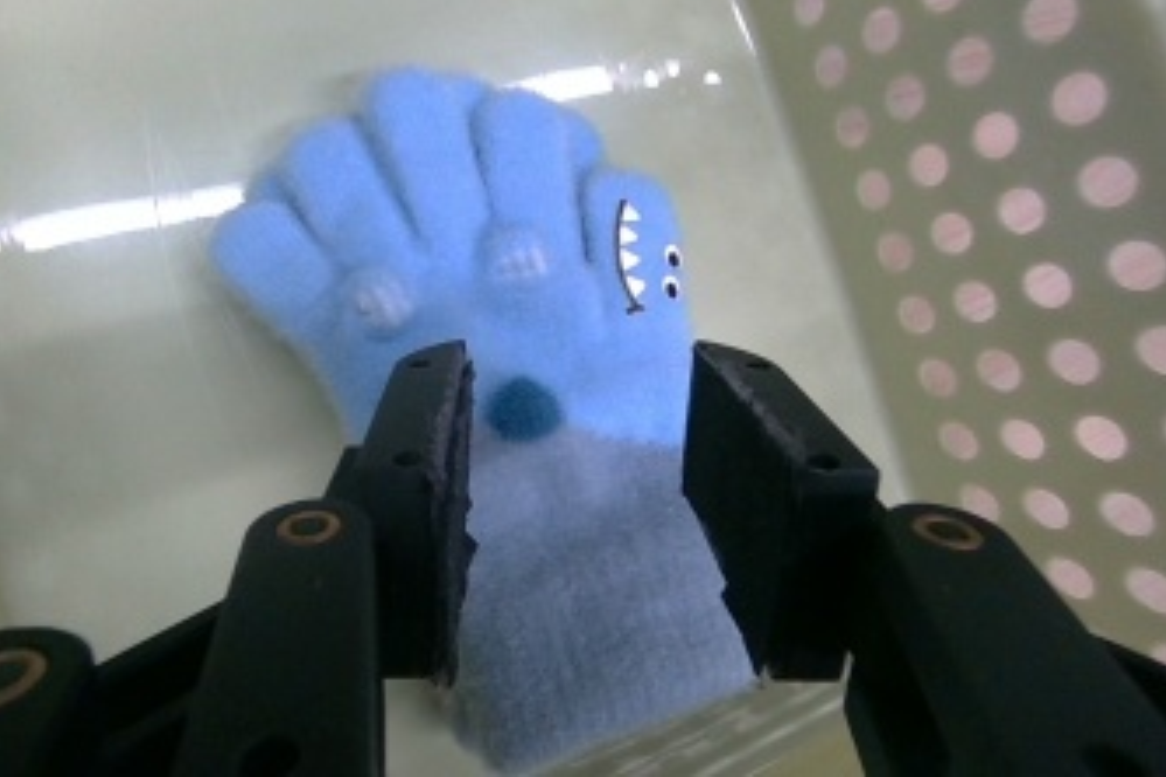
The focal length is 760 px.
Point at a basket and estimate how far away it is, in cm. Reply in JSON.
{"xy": [908, 106], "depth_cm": 15.9}
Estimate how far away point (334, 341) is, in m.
0.139
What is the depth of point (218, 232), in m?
0.148
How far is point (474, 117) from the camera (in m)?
0.161
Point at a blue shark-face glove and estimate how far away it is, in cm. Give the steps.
Pixel: (439, 225)
Opposite edges: (369, 90), (688, 709)
Size in the image = sqrt((688 - 369)^2 + (709 - 90)^2) = 696 px
Real size: about 13.2 cm
Distance = focal length * real size / size in the image = 760 * 13.2 / 696 = 14.4 cm
